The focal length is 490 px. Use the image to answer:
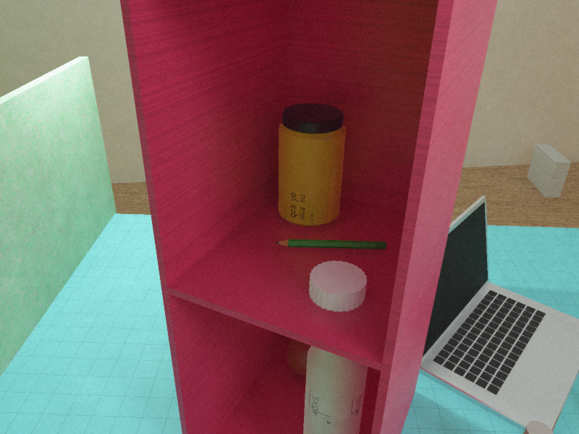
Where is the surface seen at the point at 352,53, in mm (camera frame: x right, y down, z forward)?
(77, -202, 598)

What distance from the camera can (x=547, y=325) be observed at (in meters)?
0.930

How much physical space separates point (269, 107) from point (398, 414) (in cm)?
42.1

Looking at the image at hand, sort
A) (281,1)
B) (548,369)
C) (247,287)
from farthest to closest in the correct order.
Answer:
1. (548,369)
2. (281,1)
3. (247,287)

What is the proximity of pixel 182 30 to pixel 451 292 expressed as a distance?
2.244 feet

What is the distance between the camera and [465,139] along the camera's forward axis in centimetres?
54.3

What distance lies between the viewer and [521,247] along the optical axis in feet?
3.895

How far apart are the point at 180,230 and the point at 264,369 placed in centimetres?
40.6

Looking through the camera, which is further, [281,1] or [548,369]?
[548,369]

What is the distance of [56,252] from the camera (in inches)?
38.92

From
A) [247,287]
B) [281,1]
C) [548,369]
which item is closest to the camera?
[247,287]

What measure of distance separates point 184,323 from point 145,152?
219 mm

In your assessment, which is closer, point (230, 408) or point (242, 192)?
point (242, 192)

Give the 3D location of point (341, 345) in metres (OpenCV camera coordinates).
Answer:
(0.048, 0.118, 0.445)

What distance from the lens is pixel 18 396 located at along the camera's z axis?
78.1cm

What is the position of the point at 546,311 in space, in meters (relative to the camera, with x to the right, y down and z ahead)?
(0.509, 0.187, 0.965)

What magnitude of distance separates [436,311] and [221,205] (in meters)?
0.484

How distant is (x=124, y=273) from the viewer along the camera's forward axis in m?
1.068

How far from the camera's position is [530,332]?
91.1 cm

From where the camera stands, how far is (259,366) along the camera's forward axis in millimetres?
810

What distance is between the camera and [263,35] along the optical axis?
1.868 ft

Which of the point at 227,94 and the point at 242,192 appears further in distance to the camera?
the point at 242,192

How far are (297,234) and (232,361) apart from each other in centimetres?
23.2
